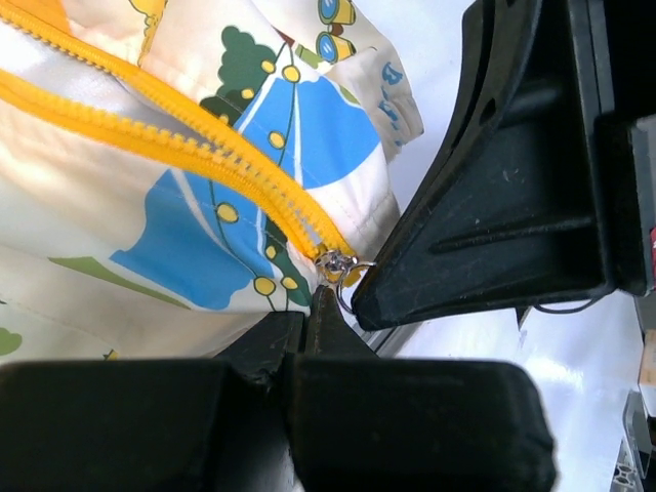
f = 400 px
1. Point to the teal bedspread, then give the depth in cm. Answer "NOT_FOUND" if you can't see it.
NOT_FOUND
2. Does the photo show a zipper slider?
yes
